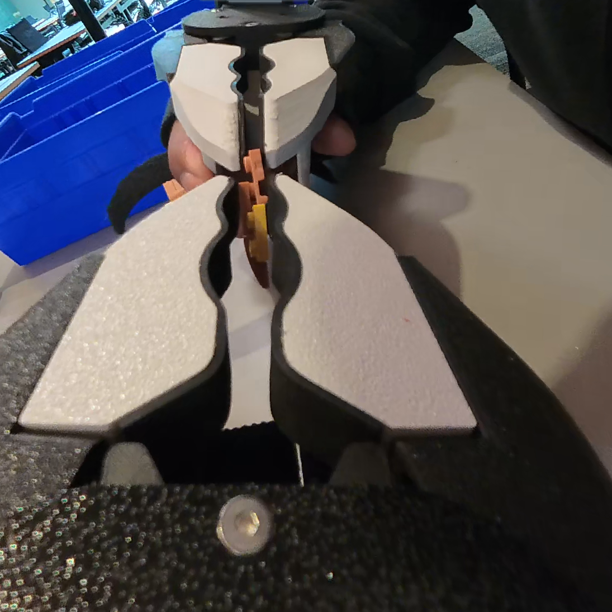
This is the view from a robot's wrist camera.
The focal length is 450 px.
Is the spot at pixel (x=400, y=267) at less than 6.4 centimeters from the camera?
no
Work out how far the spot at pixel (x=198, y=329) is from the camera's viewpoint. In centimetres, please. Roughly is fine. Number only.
8
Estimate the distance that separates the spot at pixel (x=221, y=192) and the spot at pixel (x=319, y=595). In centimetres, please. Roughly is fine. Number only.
9
